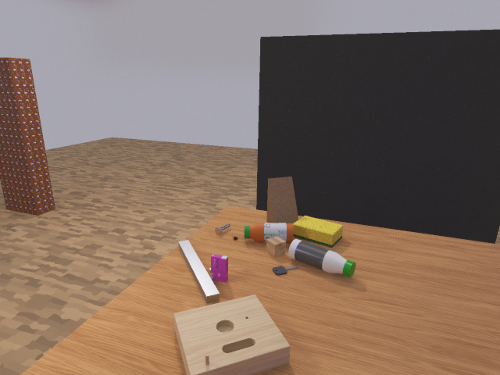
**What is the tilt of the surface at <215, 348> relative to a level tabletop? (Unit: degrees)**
0°

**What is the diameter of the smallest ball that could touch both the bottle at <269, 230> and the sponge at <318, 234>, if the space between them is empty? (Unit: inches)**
0.3 inches

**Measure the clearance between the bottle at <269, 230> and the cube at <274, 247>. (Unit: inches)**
0.4 inches

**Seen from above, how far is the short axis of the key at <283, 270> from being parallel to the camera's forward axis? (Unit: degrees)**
22°

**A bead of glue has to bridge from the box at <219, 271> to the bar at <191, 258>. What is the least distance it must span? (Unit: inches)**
0.2 inches

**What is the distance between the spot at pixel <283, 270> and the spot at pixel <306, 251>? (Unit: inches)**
2.4 inches

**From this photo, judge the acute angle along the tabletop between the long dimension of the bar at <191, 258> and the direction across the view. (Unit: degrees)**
66°

